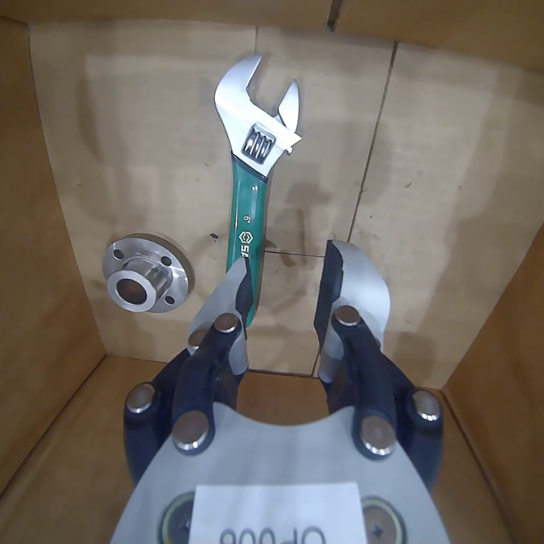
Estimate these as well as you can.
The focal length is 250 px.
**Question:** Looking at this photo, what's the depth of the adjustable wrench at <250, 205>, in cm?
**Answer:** about 13.3cm

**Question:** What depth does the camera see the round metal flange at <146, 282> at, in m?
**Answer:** about 0.143m

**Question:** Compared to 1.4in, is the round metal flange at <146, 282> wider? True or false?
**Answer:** true

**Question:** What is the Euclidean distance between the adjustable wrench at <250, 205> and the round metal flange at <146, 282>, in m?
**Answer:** about 0.076m

